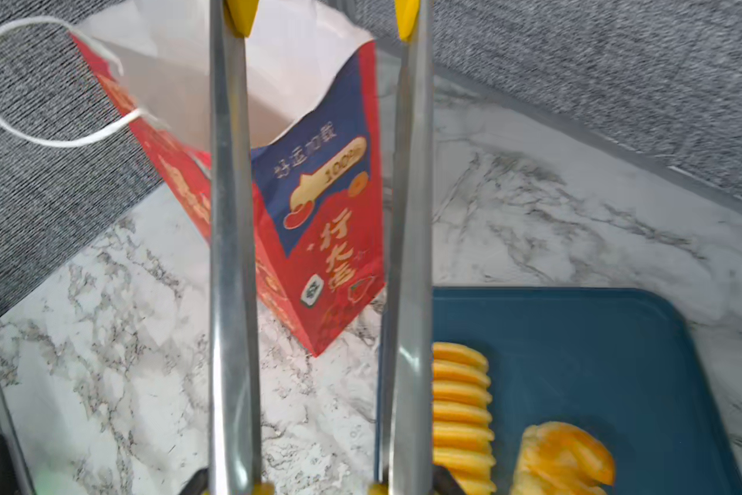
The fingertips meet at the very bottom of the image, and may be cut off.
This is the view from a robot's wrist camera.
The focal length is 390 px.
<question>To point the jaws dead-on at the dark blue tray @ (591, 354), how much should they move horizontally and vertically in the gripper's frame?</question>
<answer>The in-plane displacement from the gripper axis to the dark blue tray @ (591, 354) amounts to 9.6 inches right and 5.5 inches down.</answer>
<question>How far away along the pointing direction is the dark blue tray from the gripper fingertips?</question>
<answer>Along the tool axis, the dark blue tray sits beyond the tool tip by 9.0 inches.</answer>
